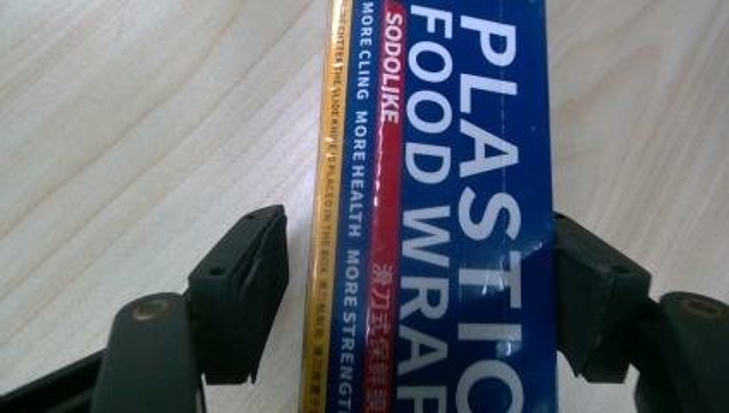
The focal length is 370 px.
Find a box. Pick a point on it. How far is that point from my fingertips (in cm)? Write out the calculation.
Where the fingertips would meet: at (396, 231), depth: about 11.4 cm
Box: at (428, 339), depth: about 7.1 cm
Forward = object depth - fingertip depth = 7.1 - 11.4 = -4.3 cm
Right of the fingertips: about 0.3 cm
Down from the fingertips: about 1.8 cm
Straight-line distance = sqrt(forward^2 + right^2 + down^2) = sqrt((-4.3)^2 + 0.3^2 + 1.8^2) = 4.7 cm
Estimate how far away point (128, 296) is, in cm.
11.4
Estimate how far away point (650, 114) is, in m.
0.146
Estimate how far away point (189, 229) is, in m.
0.119
